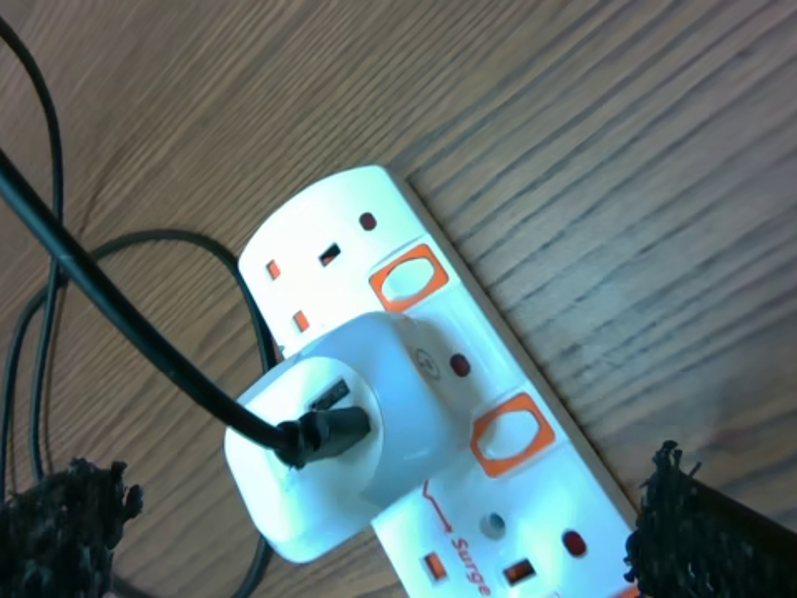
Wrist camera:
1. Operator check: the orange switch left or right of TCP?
right
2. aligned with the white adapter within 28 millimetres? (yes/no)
Yes
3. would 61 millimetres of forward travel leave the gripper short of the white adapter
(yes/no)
No
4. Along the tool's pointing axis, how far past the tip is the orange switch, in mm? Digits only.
49
